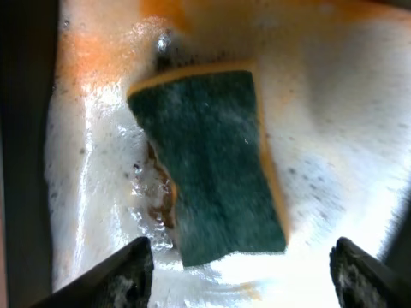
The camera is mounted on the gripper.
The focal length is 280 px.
Compute the lateral displacement of the green sponge at pixel (210,166) from the center of the fingertips. In inches, please.
=> 0.5 inches left or so.
image from the wrist: is it up or down to get on the green sponge at pixel (210,166)
=> I'd say up.
How far forward of the tool tip is the green sponge at pixel (210,166), along the tool axis in inches?
=> 1.2 inches from the fingertips.
